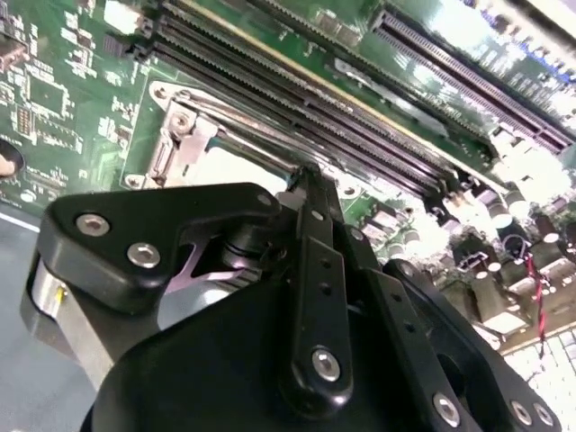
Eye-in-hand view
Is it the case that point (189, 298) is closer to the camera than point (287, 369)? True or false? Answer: False
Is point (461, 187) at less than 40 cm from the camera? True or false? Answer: True
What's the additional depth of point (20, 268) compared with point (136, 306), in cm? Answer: 12.4 cm
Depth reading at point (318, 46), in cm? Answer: 12.2 cm
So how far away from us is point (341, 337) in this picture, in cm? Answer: 7.3 cm
